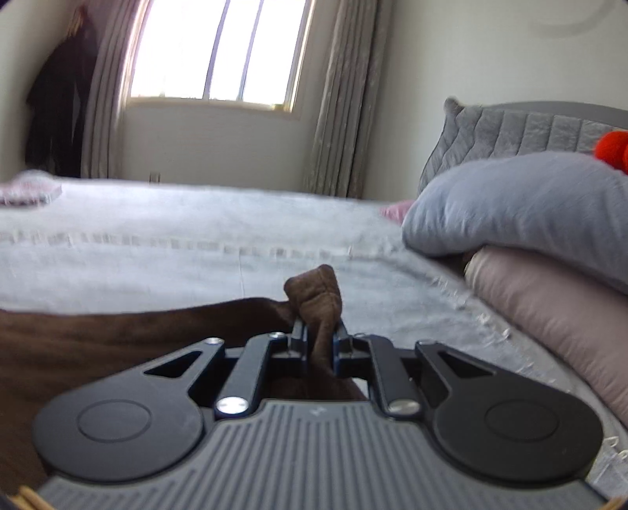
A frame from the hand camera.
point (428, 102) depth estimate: 4.9 feet.
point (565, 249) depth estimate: 1.0 feet.
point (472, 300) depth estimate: 1.6 feet.
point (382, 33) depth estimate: 5.8 feet.
